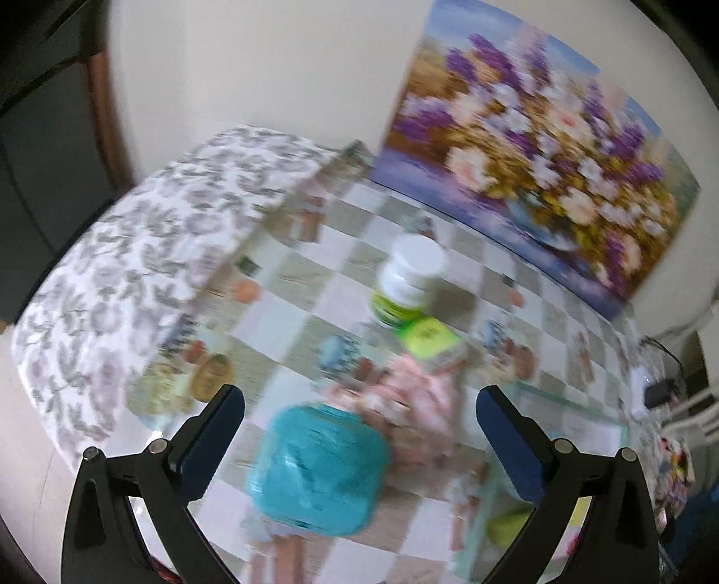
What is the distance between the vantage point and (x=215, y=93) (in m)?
0.484

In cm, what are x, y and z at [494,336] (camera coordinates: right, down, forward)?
(18.0, 3.7, 33.1)

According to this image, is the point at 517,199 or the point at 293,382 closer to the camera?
the point at 293,382

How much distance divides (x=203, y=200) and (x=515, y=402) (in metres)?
0.523

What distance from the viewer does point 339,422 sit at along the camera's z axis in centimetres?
16.9

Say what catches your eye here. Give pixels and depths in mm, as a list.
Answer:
- small green-lidded box [432, 338]: 255 mm
- teal case [318, 467]: 147 mm
- green label [392, 308]: 271 mm

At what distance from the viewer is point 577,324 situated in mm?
378

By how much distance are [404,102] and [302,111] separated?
0.253 m

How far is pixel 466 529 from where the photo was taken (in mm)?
202

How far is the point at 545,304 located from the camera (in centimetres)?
38.2

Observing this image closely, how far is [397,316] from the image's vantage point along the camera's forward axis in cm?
27.6

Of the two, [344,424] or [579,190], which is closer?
[344,424]

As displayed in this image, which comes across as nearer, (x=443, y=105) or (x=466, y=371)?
(x=466, y=371)

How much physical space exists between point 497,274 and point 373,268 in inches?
7.97

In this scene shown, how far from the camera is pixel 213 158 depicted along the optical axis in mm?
428

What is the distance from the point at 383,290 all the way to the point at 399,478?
0.185m

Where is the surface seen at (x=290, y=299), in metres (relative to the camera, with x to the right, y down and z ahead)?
(-0.076, -0.010, 0.303)

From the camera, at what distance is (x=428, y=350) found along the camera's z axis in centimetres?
24.4
